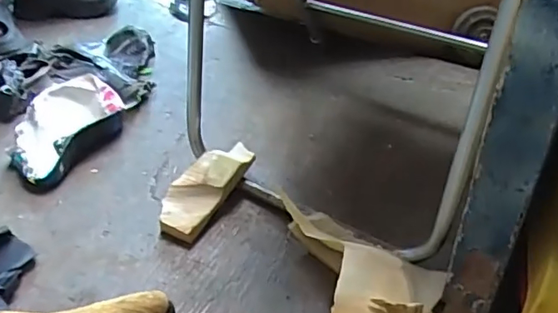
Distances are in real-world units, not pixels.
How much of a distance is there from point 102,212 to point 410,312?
1.554ft

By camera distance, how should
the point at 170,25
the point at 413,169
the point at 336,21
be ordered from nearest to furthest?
the point at 413,169 → the point at 336,21 → the point at 170,25

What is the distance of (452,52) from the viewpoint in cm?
102.9

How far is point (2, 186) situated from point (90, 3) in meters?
0.585

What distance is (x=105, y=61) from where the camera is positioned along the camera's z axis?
43.45 inches

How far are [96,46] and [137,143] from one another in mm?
328

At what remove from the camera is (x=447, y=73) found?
1.045m

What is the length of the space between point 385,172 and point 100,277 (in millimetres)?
460

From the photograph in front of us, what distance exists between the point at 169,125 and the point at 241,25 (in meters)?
0.497

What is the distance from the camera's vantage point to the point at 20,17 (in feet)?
4.347

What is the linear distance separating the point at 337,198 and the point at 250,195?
0.137 meters

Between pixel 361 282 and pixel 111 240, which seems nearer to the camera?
pixel 361 282

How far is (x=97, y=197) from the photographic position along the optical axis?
2.766 ft

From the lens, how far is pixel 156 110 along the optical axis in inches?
39.19

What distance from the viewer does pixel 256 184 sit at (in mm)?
819

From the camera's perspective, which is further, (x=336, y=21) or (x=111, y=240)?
(x=336, y=21)

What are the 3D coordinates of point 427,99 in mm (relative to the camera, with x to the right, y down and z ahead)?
(269, -103, 975)

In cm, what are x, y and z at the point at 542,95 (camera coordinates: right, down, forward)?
(20.8, -4.8, 42.6)

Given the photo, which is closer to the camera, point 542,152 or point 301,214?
point 542,152

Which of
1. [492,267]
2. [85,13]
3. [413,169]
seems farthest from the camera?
[85,13]

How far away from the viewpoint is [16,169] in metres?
0.888

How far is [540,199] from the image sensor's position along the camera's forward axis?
2.014 feet

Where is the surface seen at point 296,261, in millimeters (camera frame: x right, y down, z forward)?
(24, 145, 743)
